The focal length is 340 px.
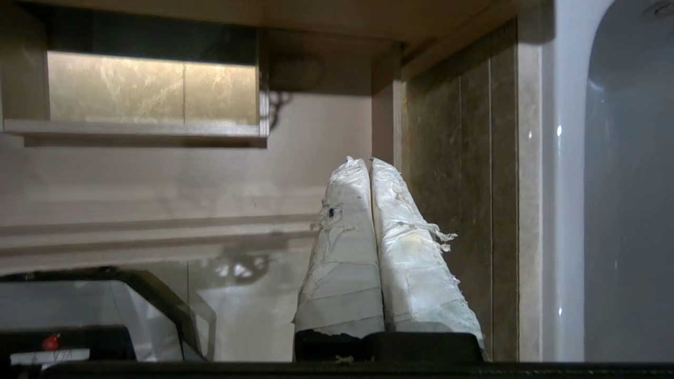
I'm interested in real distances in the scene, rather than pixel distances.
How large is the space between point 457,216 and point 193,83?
2.010 ft

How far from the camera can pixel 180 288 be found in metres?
0.919

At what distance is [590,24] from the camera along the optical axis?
552 mm

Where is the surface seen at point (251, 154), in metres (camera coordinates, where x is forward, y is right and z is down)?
(0.721, -0.188, -0.079)

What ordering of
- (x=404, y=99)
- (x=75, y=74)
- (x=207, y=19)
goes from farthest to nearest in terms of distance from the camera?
(x=404, y=99), (x=75, y=74), (x=207, y=19)

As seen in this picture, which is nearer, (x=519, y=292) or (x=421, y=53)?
(x=519, y=292)

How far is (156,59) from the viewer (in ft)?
2.281

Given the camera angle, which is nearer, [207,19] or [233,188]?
[207,19]

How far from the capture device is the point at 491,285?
1.954 ft

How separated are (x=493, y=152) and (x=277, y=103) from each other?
44.5cm

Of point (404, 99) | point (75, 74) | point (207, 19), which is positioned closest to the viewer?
point (207, 19)

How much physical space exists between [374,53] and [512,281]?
0.531 m

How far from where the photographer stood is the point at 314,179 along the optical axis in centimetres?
76.2

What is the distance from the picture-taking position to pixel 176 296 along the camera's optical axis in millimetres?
911

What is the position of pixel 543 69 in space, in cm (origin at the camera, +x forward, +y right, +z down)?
(54.3, 33.0, -19.8)

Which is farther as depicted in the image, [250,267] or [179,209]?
[250,267]

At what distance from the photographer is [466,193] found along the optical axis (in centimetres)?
65.5

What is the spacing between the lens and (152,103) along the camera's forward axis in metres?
0.688

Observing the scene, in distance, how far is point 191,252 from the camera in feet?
1.750

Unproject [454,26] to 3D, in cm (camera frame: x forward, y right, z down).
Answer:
(54.9, 18.7, -27.0)

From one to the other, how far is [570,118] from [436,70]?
29.7 centimetres

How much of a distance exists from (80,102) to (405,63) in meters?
0.660

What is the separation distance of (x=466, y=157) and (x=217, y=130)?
0.465 metres
